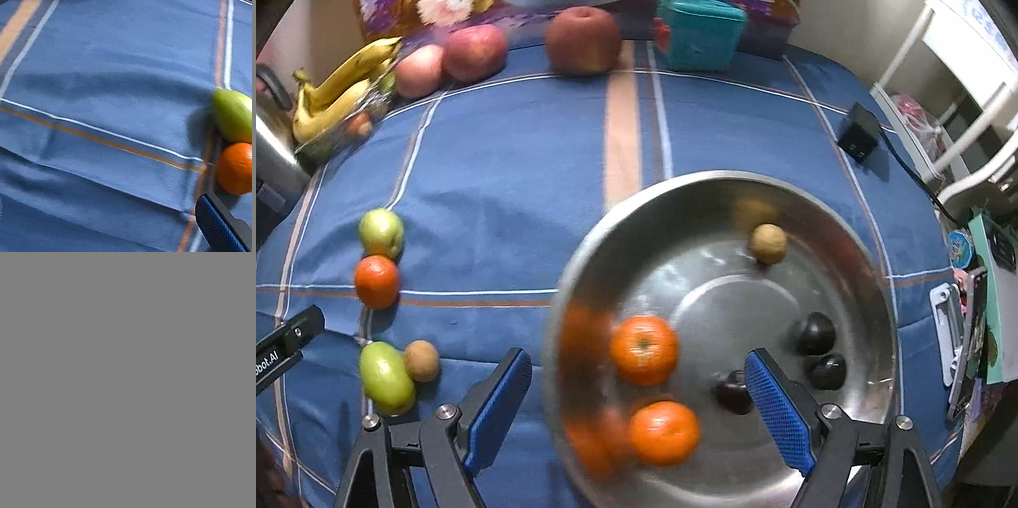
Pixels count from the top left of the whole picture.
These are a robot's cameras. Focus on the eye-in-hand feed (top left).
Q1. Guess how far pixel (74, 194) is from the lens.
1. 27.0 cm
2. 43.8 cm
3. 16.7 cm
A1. 3

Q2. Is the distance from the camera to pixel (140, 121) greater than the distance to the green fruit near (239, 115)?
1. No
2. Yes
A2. 2

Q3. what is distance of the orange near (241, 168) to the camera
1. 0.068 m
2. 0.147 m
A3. 2

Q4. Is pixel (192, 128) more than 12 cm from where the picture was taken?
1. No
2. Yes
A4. 2

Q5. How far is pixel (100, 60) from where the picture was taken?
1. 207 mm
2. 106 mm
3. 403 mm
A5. 1

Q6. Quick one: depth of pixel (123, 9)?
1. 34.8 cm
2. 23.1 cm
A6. 2

